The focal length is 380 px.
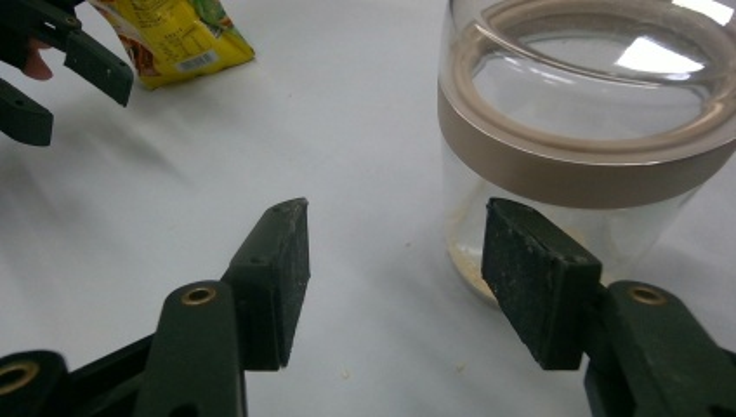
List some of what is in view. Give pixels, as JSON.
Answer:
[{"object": "jar", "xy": [582, 131]}]

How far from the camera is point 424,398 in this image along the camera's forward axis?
140 millimetres

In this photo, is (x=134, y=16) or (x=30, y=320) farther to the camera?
(x=134, y=16)

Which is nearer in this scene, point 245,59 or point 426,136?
point 426,136

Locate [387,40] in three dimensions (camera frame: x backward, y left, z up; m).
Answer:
(-0.290, -0.017, 0.130)

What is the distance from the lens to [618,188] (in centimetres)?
9.4

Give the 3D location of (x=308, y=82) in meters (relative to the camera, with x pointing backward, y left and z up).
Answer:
(-0.278, 0.043, 0.094)

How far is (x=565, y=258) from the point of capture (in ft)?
0.235

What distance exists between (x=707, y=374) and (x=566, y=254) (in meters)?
0.026

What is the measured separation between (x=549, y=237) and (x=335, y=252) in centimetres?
12.0

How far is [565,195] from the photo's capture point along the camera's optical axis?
0.319 feet

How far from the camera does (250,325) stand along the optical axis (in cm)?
7.3

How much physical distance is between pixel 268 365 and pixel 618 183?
9.2 centimetres

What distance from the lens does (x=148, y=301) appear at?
19.2 cm

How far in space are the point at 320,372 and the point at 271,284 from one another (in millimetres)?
97

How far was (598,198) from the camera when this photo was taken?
97 mm

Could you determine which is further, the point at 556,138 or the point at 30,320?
the point at 30,320

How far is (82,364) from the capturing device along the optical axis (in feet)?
0.586
